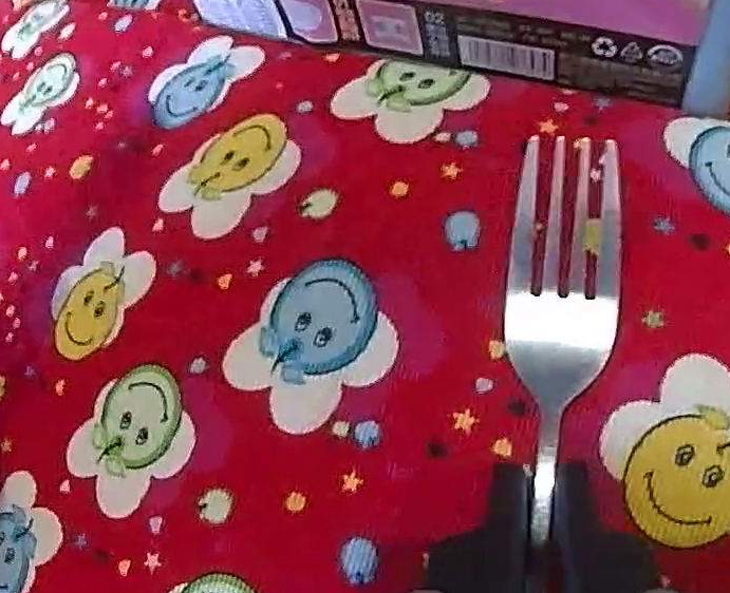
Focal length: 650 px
Would point <553, 20> be more than 0.1 m from the camera in this shot?
Yes
camera to point <305, 41> longer than camera to point <322, 344>?
Yes
Where along the depth axis is point <247, 154>, counting from the camera, in m?
I'd estimate 0.174 m.
Depth to point <21, 241>, please. (in m)
0.199 m.
